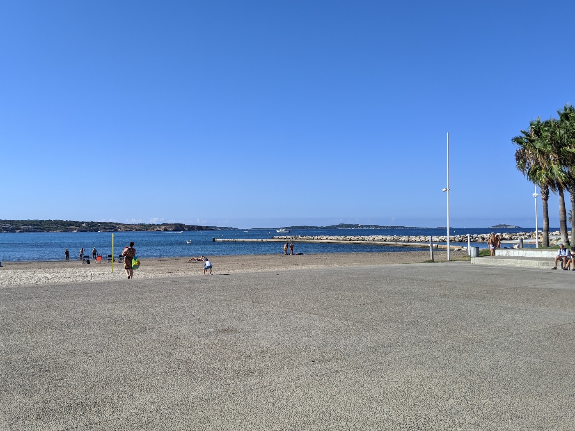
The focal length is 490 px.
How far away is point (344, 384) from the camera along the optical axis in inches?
202

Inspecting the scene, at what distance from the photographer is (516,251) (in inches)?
1100

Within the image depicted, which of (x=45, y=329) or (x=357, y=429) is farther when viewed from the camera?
(x=45, y=329)

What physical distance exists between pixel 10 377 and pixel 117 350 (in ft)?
4.60

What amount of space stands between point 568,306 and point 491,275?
7.07m

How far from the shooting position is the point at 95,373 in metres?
5.56

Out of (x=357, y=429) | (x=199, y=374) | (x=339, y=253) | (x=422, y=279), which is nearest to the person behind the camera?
(x=357, y=429)

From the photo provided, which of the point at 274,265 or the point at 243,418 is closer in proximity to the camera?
the point at 243,418

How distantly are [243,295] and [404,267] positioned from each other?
1049 centimetres

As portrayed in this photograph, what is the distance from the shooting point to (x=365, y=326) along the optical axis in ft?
26.7

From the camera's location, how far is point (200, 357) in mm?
6229

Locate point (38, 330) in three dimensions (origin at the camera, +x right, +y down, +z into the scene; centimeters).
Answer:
(-401, 185, 793)

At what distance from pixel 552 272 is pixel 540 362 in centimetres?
1411

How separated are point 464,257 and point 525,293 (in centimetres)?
2572

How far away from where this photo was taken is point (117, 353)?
254 inches

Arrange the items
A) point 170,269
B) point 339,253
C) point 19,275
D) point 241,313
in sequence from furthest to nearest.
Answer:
point 339,253 → point 170,269 → point 19,275 → point 241,313

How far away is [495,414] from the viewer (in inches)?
169

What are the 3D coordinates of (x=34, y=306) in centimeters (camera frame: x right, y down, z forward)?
(-531, 192, 1034)

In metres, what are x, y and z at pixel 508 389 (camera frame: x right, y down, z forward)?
(2.21, 1.75, 4.92)

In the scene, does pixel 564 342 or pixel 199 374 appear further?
pixel 564 342

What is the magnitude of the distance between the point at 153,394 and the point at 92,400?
21.7 inches

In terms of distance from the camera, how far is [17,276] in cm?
2197

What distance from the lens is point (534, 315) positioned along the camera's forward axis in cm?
909
